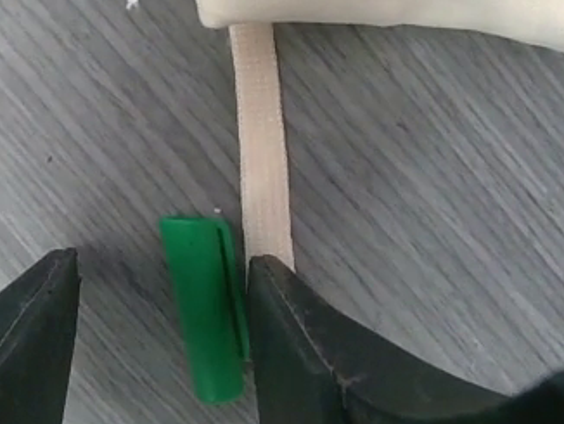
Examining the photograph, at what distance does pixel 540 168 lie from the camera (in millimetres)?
157

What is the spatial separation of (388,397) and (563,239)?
10.2 cm

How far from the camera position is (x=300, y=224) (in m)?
0.154

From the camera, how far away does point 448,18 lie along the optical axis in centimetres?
12.7

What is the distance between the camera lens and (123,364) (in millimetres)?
155

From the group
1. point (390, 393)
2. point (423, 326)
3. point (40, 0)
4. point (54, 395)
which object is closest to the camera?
point (390, 393)

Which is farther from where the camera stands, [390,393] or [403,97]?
[403,97]

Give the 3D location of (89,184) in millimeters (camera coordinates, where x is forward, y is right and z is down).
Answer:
(147, -43, -6)

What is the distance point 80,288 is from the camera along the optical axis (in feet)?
0.484

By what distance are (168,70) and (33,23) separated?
31 mm

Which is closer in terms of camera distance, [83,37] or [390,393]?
[390,393]

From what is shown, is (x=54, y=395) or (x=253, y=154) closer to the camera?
(x=54, y=395)

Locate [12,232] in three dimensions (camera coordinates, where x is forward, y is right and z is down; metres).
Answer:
(0.147, -0.061, 0.005)

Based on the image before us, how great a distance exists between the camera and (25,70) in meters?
0.142

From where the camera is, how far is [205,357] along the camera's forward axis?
153mm

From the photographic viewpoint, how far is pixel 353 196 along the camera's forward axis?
0.505 ft

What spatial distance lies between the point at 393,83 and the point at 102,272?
76 mm

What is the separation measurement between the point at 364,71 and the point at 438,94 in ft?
0.055

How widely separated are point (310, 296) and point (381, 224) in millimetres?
46

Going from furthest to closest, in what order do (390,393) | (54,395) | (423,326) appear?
1. (423,326)
2. (54,395)
3. (390,393)

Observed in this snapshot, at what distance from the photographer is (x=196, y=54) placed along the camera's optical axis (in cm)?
14.5

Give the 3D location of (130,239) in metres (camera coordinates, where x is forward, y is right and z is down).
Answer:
(0.150, -0.034, 0.006)

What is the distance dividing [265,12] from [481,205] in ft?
0.229
